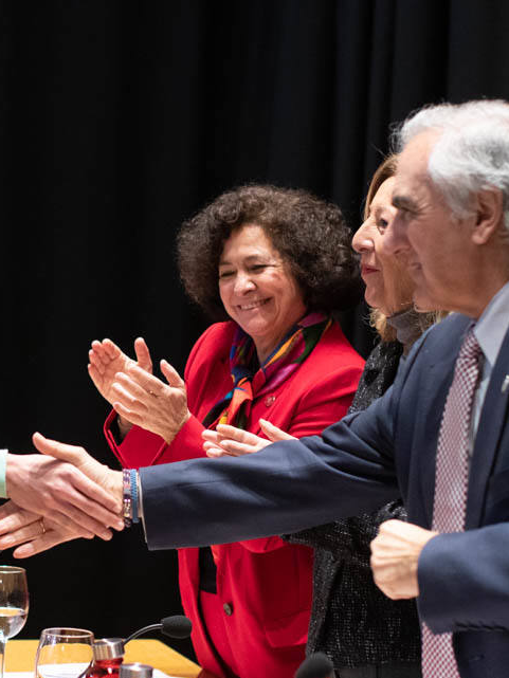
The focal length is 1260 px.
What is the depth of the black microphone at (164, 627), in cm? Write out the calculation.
Edges: (124, 639), (191, 632)
True size parallel to the image plane ≈ 11.4 cm
Apparent size = sqrt((191 - 124)^2 + (639 - 632)^2) = 67 px
Depth = focal length * true size / apparent size = 1260 * 11.4 / 67 = 214.4 cm
